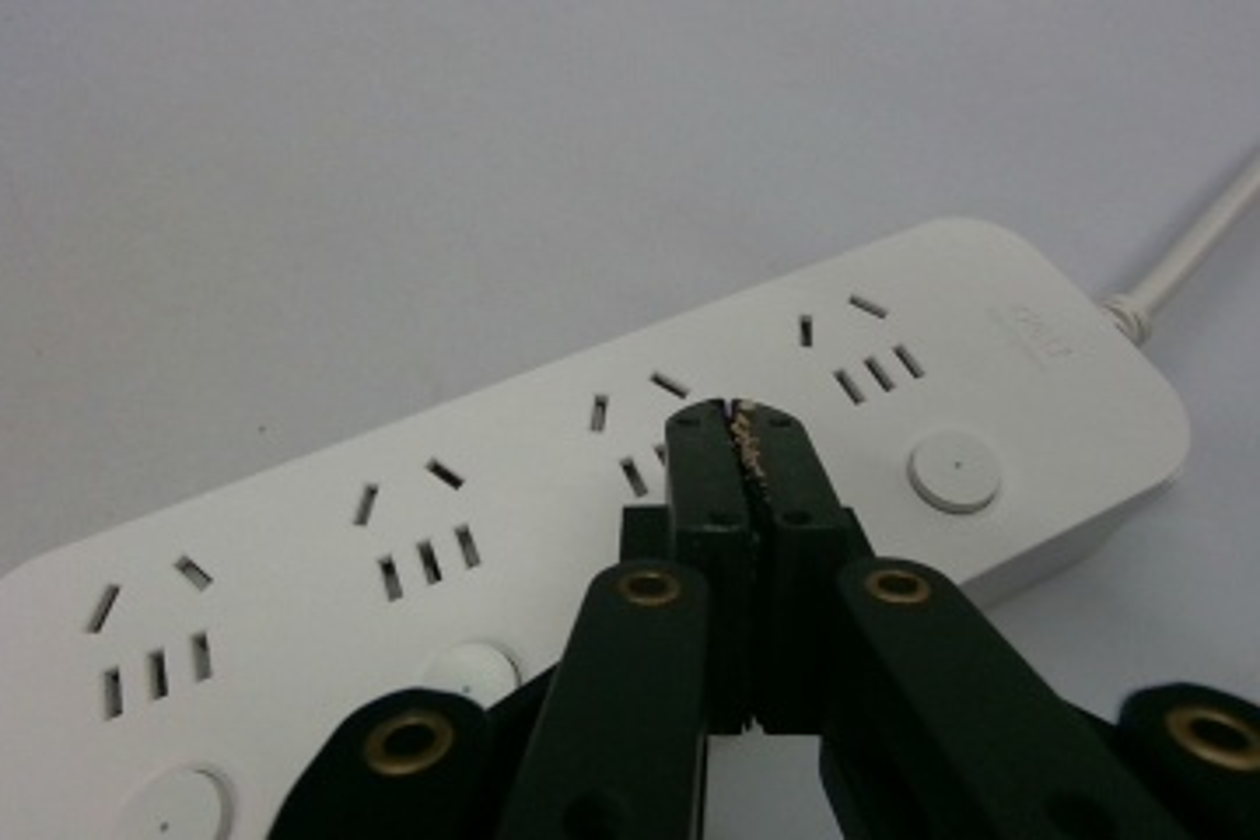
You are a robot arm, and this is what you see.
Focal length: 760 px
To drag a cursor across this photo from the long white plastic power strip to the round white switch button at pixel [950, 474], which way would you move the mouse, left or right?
right
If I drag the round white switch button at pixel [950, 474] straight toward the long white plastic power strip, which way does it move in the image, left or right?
left
